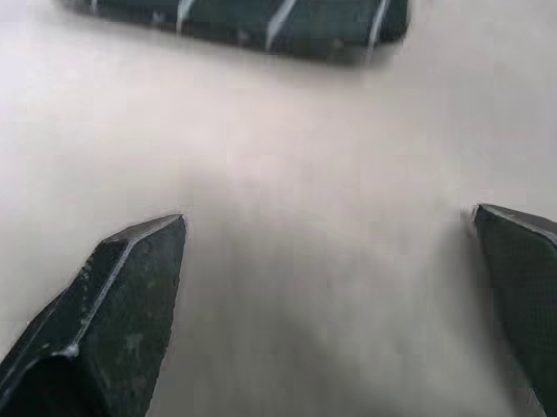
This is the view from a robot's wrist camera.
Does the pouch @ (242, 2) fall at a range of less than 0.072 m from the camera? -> nope
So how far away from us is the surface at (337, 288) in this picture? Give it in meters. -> approximately 0.096 m
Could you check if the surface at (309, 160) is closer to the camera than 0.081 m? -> nope
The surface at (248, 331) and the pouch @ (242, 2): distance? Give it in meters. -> approximately 0.113 m
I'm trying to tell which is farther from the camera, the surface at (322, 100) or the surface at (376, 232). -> the surface at (322, 100)
